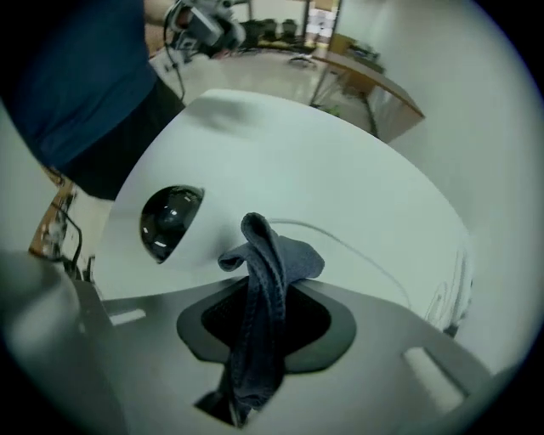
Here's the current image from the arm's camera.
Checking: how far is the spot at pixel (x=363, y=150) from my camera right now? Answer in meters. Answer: 0.236 meters
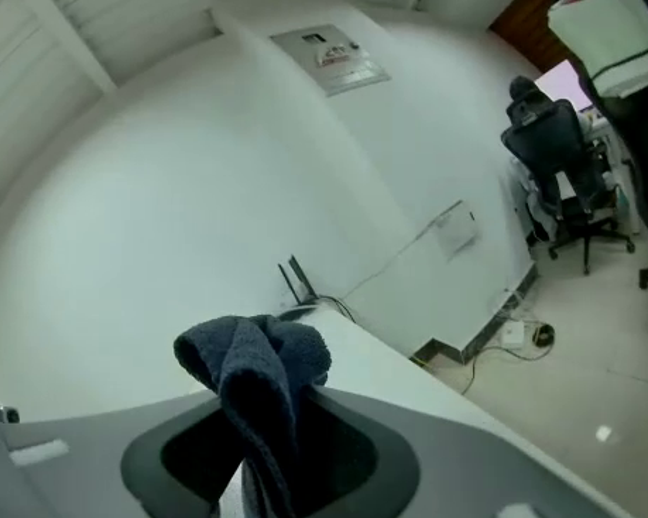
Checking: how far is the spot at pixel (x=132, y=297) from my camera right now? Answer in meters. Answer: 0.829 meters
